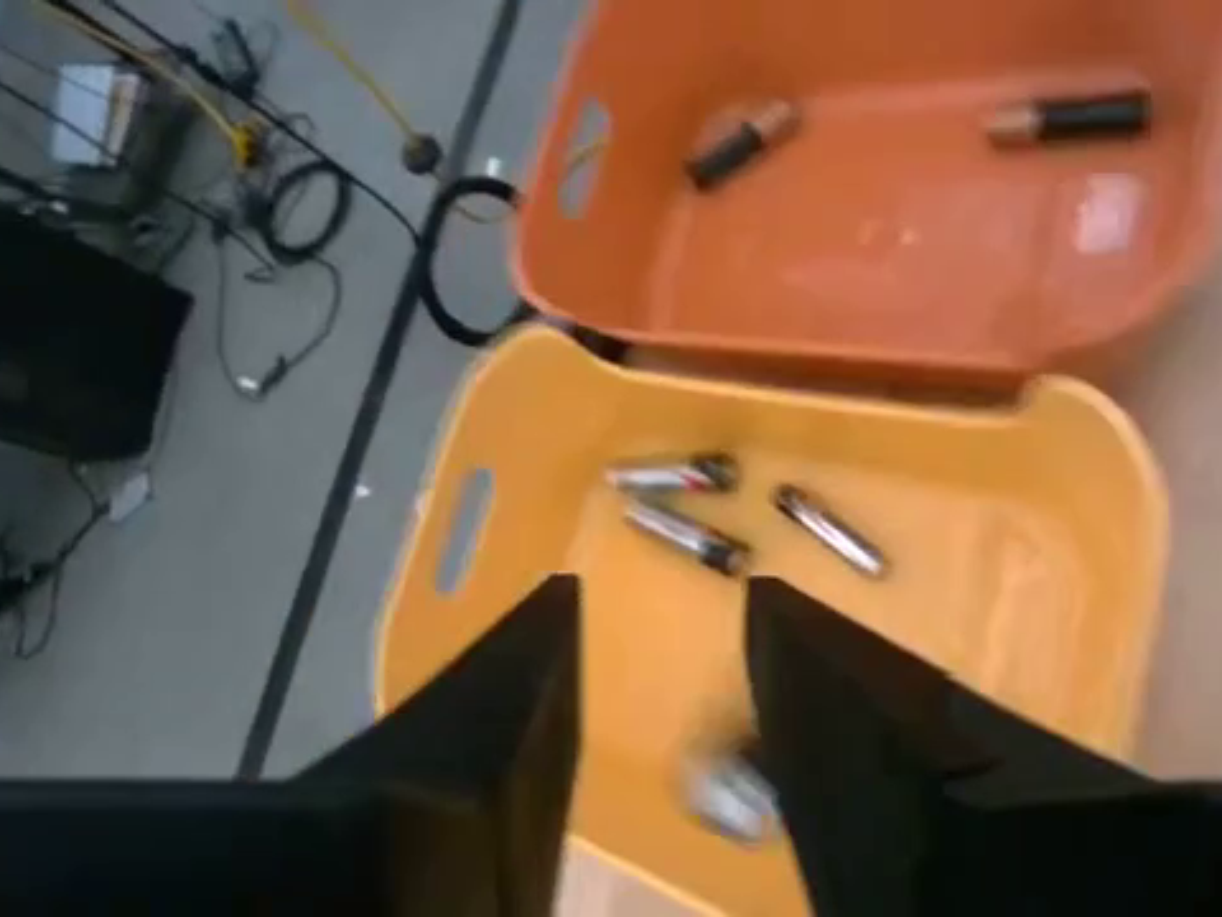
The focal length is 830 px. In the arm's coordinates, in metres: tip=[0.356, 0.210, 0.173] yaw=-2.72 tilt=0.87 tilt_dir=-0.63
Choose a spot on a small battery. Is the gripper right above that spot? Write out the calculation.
Small battery: at (691, 536)
Going straight down, the gripper lands at: (933, 713)
Error right in the picture ≈ -0.071 m
Error up in the picture ≈ 0.062 m
Picture right, in the arm's axes = (cos(yaw), sin(yaw)) = (cos(-2.72), sin(-2.72)) = (-0.912, -0.409)
Picture up, in the arm's axes = (-sin(yaw), cos(yaw)) = (0.409, -0.912)
Move = error right × picture right + error up × picture up = -0.071 × (-0.912, -0.409) + 0.062 × (0.409, -0.912) = (0.090, -0.028) m
Goal = tip + move = (0.356, 0.210) + (0.090, -0.028) = (0.446, 0.182) m
Distance to move = √(0.090² + (-0.028)²) = 0.094 m
Lined up (within 0.02 m)? 0.094 ≥ 0.02, so no
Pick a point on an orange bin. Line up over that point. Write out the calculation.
Orange bin: at (907, 253)
Going straight down, the gripper lands at: (933, 713)
Error right in the picture ≈ 0.015 m (measured parallel to the ground, though from here the point appears left of the landing spot)
Error up in the picture ≈ 0.155 m
Picture right, in the arm's axes = (cos(yaw), sin(yaw)) = (cos(-2.72), sin(-2.72)) = (-0.912, -0.409)
Picture up, in the arm's axes = (-sin(yaw), cos(yaw)) = (0.409, -0.912)
Move = error right × picture right + error up × picture up = 0.015 × (-0.912, -0.409) + 0.155 × (0.409, -0.912) = (0.050, -0.147) m
Goal = tip + move = (0.356, 0.210) + (0.050, -0.147) = (0.406, 0.063) m
Distance to move = √(0.050² + (-0.147)²) = 0.155 m
Lined up to begin with (within 0.02 m)? 0.155 ≥ 0.02, so no
